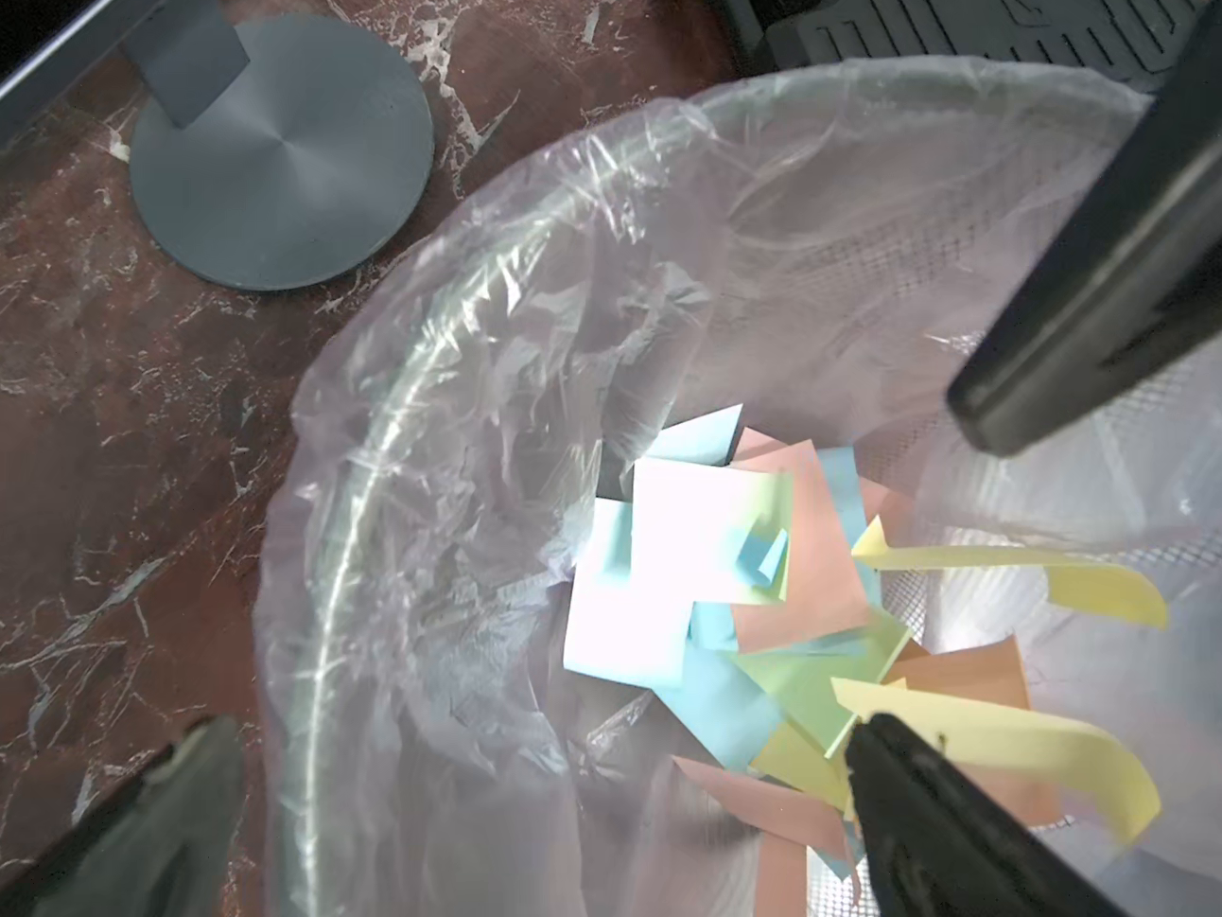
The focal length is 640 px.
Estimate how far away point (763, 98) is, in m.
0.127
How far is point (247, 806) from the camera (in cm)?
32.6
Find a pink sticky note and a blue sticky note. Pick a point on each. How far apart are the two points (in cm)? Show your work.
Pink sticky note: pixel (768, 806), depth ~ 25.6 cm
Blue sticky note: pixel (718, 700), depth ~ 26.4 cm
Offset across the image ~ 4.1 cm
Depth offset = 26.4 - 25.6 = 0.8 cm
Straight-line distance = sqrt(offset across the image**2 + depth offset**2) = sqrt(4.1**2 + 0.8**2) = 4.2 cm
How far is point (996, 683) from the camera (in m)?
0.211
